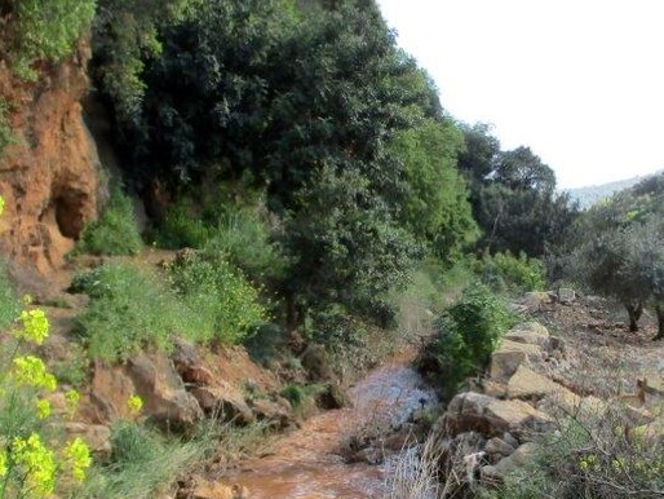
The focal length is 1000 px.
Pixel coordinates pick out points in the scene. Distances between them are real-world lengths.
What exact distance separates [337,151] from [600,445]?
12.0m

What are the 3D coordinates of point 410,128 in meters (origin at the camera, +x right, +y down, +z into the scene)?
(1.43, -2.16, 18.16)

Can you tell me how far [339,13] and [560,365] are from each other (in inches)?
339

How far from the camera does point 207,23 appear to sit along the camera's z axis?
17655mm

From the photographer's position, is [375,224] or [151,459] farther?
[375,224]

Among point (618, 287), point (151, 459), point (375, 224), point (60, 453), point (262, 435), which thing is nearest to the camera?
point (60, 453)

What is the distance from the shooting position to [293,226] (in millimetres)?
14966

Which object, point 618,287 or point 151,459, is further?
point 618,287

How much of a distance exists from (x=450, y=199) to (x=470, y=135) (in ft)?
34.4

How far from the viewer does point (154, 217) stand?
17.7 metres

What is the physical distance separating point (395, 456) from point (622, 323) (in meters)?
9.77

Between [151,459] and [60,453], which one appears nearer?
[60,453]

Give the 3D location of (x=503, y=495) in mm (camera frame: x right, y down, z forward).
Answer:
(1268, 1825, 7209)

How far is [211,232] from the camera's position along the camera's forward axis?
54.7ft

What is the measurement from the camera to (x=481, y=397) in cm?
1014

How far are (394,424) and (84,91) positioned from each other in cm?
662

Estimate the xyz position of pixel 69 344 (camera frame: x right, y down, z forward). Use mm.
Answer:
(-2641, 976, 10318)

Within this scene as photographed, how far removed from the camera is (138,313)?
11.3 m

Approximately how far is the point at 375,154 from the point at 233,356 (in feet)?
17.3

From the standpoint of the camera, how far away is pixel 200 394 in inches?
454

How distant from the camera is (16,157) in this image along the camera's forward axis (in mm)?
12558

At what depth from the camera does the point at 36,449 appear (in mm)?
2806

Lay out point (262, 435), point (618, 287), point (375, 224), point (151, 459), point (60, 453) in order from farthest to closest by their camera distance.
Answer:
1. point (618, 287)
2. point (375, 224)
3. point (262, 435)
4. point (151, 459)
5. point (60, 453)
